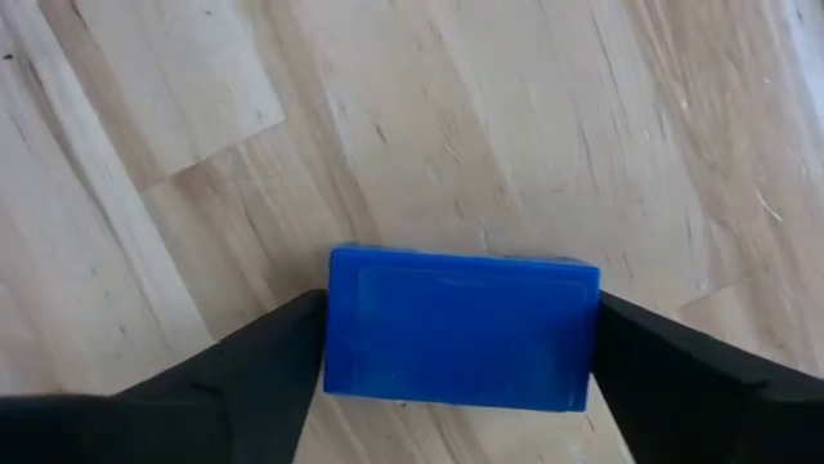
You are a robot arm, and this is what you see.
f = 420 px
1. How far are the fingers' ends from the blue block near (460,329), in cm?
approx 2.2 cm
